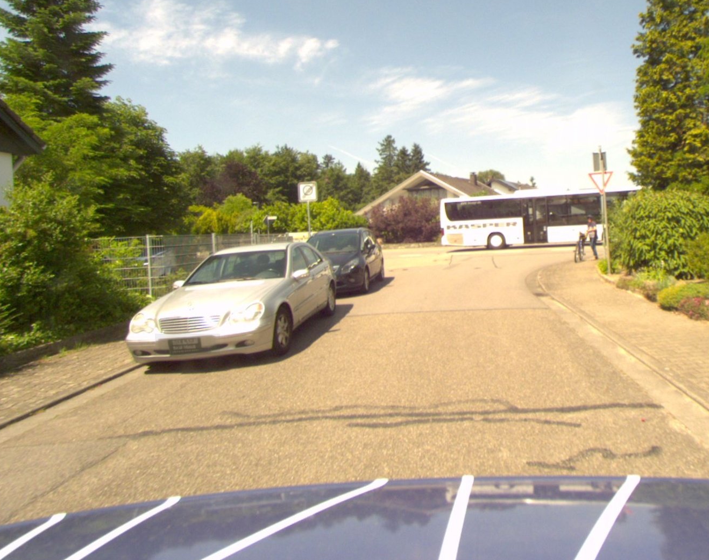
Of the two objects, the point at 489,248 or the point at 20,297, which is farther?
the point at 489,248

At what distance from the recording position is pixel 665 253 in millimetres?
8801

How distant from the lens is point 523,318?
8.25m

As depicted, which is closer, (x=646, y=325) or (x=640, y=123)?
(x=646, y=325)

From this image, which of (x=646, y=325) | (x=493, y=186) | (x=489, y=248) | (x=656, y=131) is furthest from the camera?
(x=493, y=186)

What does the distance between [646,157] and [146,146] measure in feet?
84.6

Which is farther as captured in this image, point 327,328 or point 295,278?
point 327,328

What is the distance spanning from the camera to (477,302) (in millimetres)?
10014

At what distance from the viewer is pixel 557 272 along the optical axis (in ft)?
44.8

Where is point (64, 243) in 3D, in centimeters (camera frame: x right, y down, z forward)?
(-409, -60, 847)

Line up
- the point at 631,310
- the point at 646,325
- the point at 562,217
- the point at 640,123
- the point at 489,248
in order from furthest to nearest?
the point at 489,248, the point at 562,217, the point at 640,123, the point at 631,310, the point at 646,325

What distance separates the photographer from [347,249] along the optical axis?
49.3ft

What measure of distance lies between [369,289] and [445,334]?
6.77 m

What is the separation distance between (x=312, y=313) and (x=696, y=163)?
1351 centimetres

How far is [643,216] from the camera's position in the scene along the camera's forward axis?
9.30 m

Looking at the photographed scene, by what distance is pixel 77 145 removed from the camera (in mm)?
14749

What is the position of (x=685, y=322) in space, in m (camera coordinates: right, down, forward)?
(4.86, 0.67, 6.36)

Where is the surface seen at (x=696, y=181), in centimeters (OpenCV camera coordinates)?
(1118, -313, 1370)

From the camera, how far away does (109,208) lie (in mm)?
17908

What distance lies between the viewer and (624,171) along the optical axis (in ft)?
43.9

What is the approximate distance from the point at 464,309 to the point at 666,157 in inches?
421

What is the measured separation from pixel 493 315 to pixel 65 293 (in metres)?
6.58

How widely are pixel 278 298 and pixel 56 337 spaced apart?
11.7 ft
